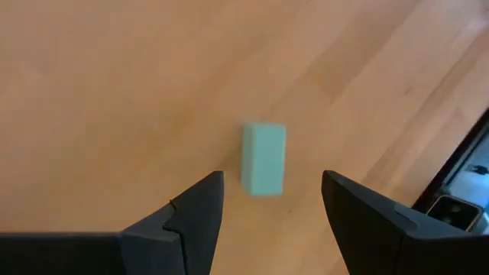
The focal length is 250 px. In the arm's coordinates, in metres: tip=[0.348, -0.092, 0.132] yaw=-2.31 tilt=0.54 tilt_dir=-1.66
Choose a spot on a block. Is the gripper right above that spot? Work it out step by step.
Block: at (264, 159)
Where the gripper would land: (198, 156)
Gap right in the picture ≈ 0.053 m
Gap up in the picture ≈ -0.003 m
Picture right, in the arm's axes = (cos(yaw), sin(yaw)) = (cos(-2.31), sin(-2.31)) = (-0.674, -0.739)
Picture up, in the arm's axes = (-sin(yaw), cos(yaw)) = (0.739, -0.674)
Move = gap right · picture right + gap up · picture up = 0.053 · (-0.674, -0.739) + (-0.003) · (0.739, -0.674) = (-0.038, -0.037) m
New position = tip + move = (0.348, -0.092) + (-0.038, -0.037) = (0.310, -0.129) m
Length of the move = √((-0.038)² + (-0.037)²) = 0.053 m
Lined up (within 0.02 m)? 0.053 ≥ 0.02, so no
